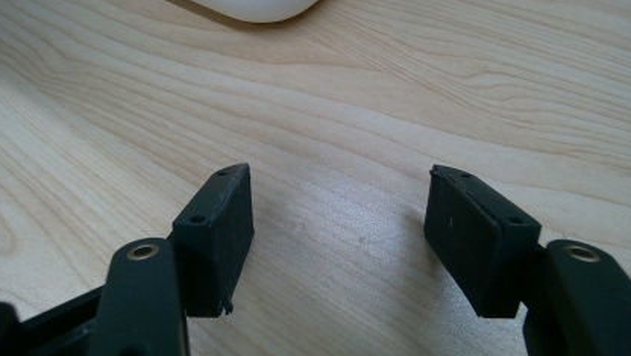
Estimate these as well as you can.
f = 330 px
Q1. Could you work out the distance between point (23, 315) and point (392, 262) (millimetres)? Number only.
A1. 106

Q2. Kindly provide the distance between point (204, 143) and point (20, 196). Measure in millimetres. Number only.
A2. 63

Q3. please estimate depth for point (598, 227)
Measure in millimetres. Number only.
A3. 108

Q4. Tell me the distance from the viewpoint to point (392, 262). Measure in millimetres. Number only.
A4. 102

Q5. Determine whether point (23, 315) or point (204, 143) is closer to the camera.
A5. point (23, 315)

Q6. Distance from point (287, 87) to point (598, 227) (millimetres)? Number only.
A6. 121

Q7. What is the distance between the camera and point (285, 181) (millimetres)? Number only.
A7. 115

